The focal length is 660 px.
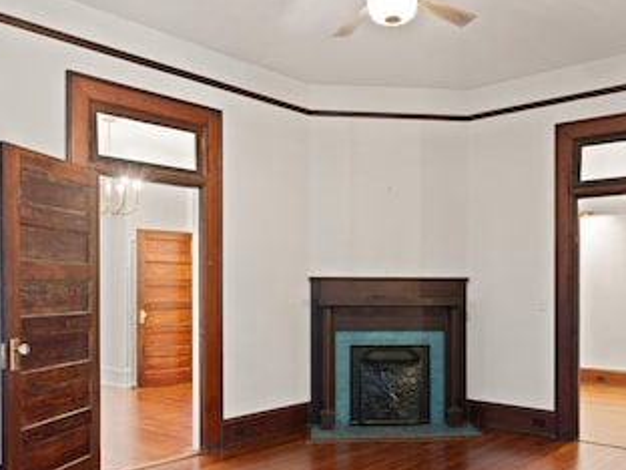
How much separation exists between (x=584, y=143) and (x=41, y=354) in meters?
4.38

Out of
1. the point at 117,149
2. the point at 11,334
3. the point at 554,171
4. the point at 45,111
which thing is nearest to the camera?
the point at 11,334

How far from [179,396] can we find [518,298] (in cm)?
430

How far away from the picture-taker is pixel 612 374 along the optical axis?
840 cm

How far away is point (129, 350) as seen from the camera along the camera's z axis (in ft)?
29.1

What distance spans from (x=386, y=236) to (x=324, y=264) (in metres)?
0.63

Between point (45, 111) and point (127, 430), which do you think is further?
point (127, 430)

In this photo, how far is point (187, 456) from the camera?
16.6ft

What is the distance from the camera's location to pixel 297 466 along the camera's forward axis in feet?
15.3

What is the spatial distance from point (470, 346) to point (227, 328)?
2.25 metres

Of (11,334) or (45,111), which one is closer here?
(11,334)

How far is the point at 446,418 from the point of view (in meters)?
5.86

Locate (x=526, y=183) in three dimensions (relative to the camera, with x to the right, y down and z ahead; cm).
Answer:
(190, -45, 574)

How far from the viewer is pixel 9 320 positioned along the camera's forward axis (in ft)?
12.1

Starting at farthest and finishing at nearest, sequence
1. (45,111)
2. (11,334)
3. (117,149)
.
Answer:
(117,149)
(45,111)
(11,334)

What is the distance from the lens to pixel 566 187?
5.47 meters

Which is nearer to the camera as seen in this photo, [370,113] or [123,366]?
[370,113]

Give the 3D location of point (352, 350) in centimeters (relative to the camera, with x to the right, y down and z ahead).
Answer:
(37, 106, 593)

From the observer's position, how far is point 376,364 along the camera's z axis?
5931 millimetres

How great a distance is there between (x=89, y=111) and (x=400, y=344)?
3.16 metres

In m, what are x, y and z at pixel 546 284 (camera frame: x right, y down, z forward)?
(2.04, 0.43, 5.55)

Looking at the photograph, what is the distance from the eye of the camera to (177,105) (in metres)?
5.21

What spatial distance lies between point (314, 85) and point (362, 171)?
0.89m
